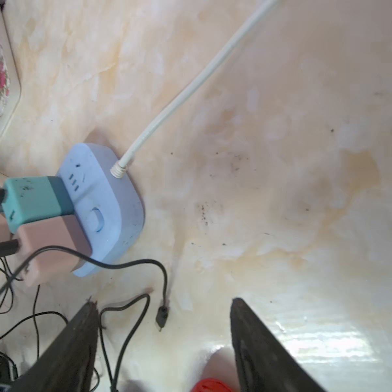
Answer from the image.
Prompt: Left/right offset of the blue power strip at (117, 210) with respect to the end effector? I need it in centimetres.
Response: Maybe 3.8 cm to the left.

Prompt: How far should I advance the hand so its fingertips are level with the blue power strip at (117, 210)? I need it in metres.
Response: 0.083 m along the approach axis.

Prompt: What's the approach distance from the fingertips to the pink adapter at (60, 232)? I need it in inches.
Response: About 3.3 in along the axis.

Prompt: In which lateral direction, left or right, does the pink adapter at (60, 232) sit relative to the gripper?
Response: Should be left.

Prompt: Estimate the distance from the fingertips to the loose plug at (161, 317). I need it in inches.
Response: The loose plug at (161, 317) is 3.9 in away.

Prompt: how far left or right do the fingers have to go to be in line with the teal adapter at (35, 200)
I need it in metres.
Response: Best guess: 0.107 m to the left.

